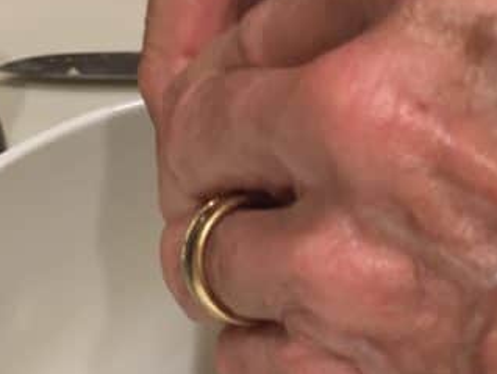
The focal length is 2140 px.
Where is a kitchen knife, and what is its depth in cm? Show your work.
Location: (74, 69)
Edges: (0, 69), (136, 68)
Span in the image = √((136 − 0)² + (69 − 68)²) = 136 px
Actual span ≈ 6.5 cm
Depth = focal length × actual span / span in the image = 2140 × 6.5 / 136 = 102.3 cm
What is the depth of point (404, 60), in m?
0.657
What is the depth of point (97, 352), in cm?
94.6
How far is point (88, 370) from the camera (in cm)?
94.4
